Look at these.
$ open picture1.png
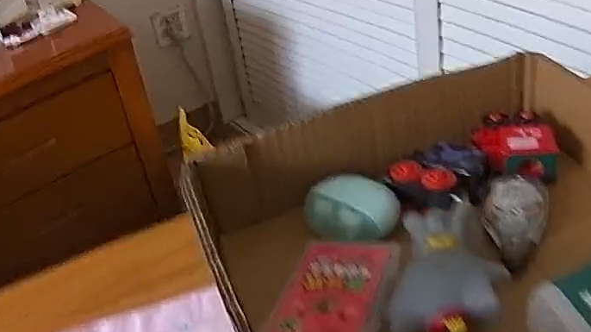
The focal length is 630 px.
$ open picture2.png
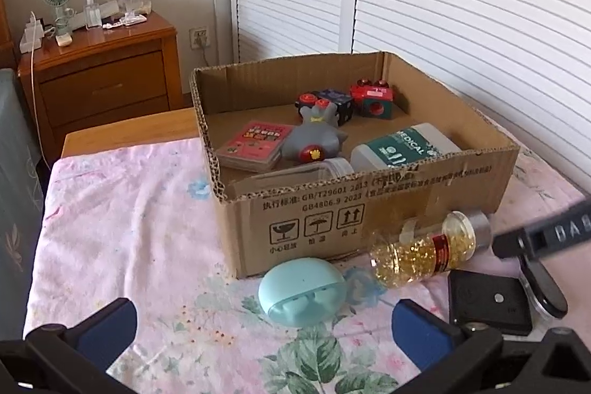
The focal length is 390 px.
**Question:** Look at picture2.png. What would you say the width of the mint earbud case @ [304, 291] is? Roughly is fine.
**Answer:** roughly 0.05 m

